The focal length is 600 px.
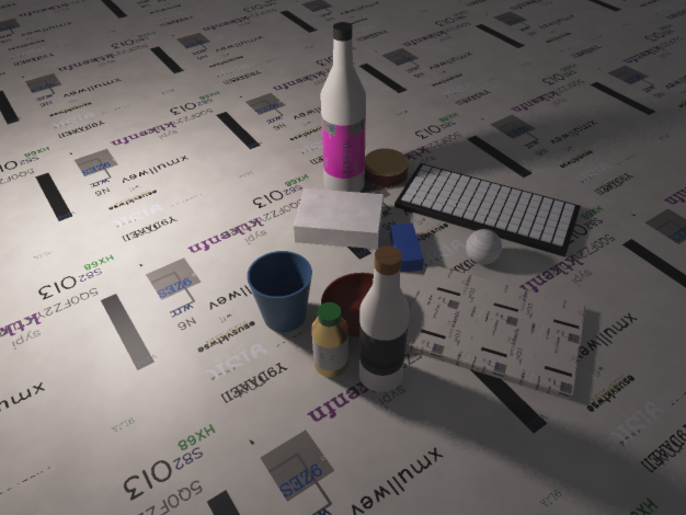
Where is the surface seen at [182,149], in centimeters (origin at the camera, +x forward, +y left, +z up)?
(120.9, 32.4, 21.8)

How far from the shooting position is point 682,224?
1037 millimetres

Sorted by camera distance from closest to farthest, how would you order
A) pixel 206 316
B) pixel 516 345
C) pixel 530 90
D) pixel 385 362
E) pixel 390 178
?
pixel 385 362, pixel 516 345, pixel 206 316, pixel 390 178, pixel 530 90

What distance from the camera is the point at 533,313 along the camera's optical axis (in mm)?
884

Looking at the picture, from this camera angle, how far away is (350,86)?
0.959 meters

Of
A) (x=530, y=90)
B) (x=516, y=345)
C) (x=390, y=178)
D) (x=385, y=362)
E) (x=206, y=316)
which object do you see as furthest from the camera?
(x=530, y=90)

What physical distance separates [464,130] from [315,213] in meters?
0.426

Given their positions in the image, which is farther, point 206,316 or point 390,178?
point 390,178

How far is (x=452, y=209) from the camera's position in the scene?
1044 millimetres

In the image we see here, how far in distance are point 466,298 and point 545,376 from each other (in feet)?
0.538

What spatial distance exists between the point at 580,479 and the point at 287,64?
112.7cm

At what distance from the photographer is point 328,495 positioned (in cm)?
70.6

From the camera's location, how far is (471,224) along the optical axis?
3.356 ft

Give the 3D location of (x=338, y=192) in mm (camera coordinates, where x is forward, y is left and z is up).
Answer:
(1048, 9, 114)

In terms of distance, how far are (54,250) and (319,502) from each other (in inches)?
24.62

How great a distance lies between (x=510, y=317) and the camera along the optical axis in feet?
2.887

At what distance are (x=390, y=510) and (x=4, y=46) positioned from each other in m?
1.504

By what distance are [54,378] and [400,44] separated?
3.733 feet

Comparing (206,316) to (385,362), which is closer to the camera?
(385,362)

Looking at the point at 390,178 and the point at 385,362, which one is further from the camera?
the point at 390,178

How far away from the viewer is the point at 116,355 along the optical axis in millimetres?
852

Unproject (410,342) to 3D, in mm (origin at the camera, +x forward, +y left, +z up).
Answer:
(849, -96, -121)

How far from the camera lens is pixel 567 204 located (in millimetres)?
1051
